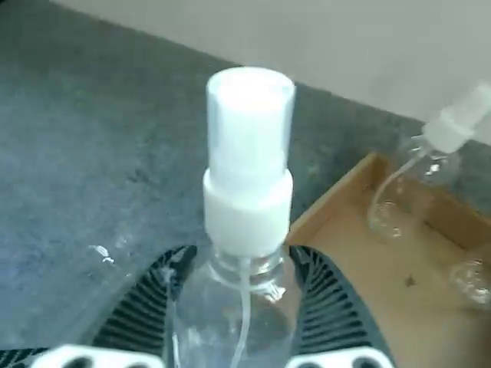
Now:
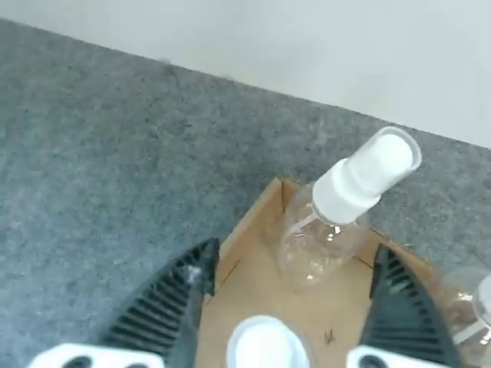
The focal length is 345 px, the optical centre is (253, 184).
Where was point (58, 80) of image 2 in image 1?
[197, 77]
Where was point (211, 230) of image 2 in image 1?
[311, 192]
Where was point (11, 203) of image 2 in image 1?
[160, 154]
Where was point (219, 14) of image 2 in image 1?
[334, 37]
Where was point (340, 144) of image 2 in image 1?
hidden
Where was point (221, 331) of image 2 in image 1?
hidden
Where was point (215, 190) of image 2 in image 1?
[314, 165]
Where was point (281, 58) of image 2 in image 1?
[377, 74]
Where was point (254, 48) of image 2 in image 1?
[356, 65]
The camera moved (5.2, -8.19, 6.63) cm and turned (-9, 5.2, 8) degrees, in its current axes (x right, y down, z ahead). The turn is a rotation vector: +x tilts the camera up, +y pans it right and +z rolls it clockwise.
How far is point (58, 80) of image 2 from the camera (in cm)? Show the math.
In image 1: (197, 77)
Lens distortion: small
Corrected for the turn = (197, 77) rotated by (9, -5.2, -8) degrees = (140, 23)
Disparity in x = 140 − 58 = 82 px
Pixels from centre = 140 − 253 = -113 px
Depth = (focal length × move right − pixels from centre × move ahead) ÷ disparity = (345 × 5.2 − (-113) × 6.63) ÷ 82 = (1794 − (-749.19)) ÷ 82 = 2543.19 ÷ 82 = 31.0 cm
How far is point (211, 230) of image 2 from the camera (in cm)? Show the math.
In image 1: (311, 192)
Lens distortion: small
Corrected for the turn = (311, 192) rotated by (9, -5.2, -8) degrees = (276, 132)
Disparity in y = 132 − 230 = -98 px
Pixels from centre = 132 − 184 = -52 px
Depth = (focal length × move down − pixels from centre × move ahead) ÷ disparity = (345 × (-8.19) − (-52) × 6.63) ÷ (-98) = (-2825.55 − (-344.76)) ÷ (-98) = -2480.79 ÷ (-98) = 25.3 cm
